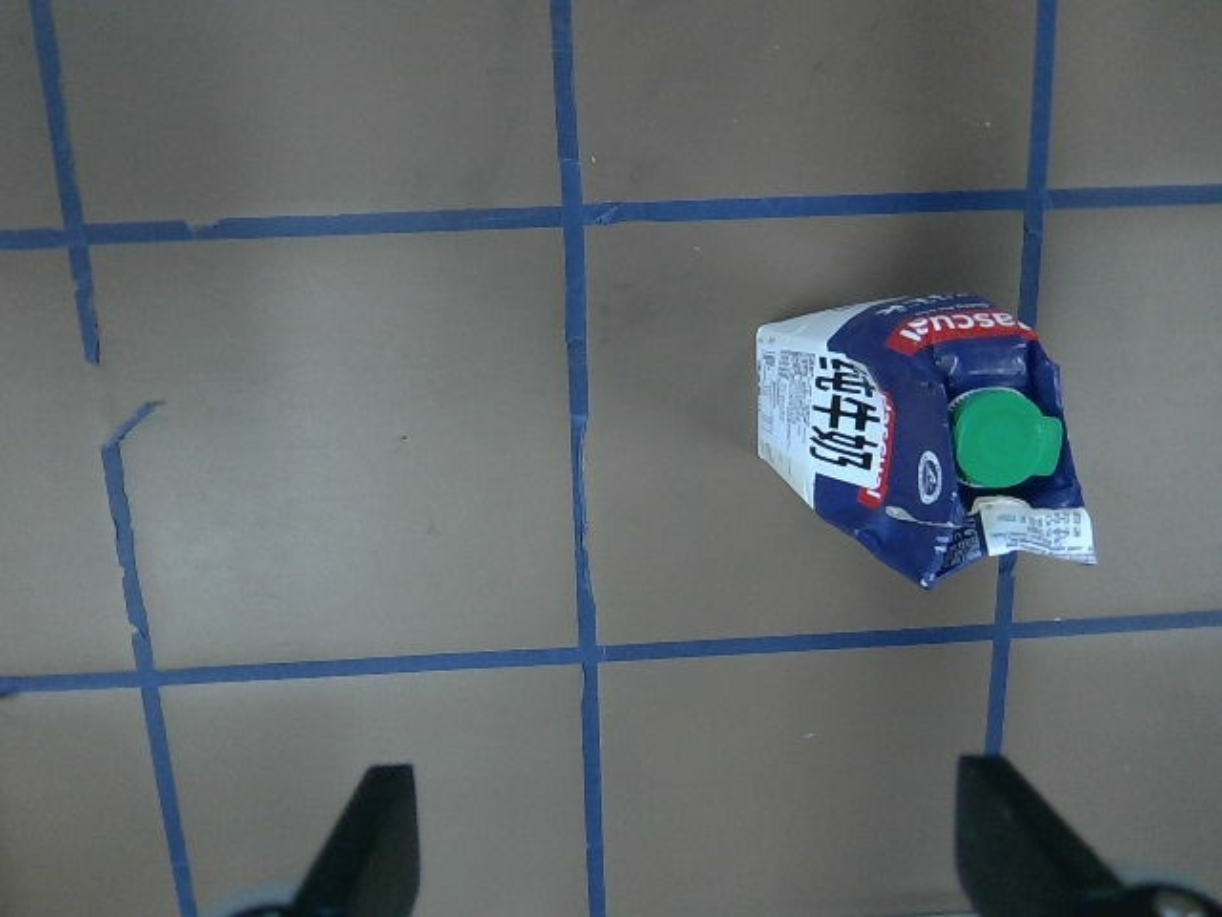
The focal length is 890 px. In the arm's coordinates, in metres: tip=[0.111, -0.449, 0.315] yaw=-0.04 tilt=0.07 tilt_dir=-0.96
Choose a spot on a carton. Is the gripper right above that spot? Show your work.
Carton: pixel (883, 428)
Going straight down, the gripper lands at: (611, 466)
Error right in the picture ≈ 0.096 m
Error up in the picture ≈ 0.037 m
Picture right, in the arm's axes = (cos(yaw), sin(yaw)) = (cos(-0.04), sin(-0.04)) = (0.999, -0.040)
Picture up, in the arm's axes = (-sin(yaw), cos(yaw)) = (0.040, 0.999)
Move = error right × picture right + error up × picture up = 0.096 × (0.999, -0.040) + 0.037 × (0.040, 0.999) = (0.097, 0.033) m
New position = tip + move = (0.111, -0.449) + (0.097, 0.033) = (0.208, -0.416) m
Distance to move = √(0.097² + 0.033²) = 0.102 m
Lined up (within 0.02 m)? 0.102 ≥ 0.02, so no
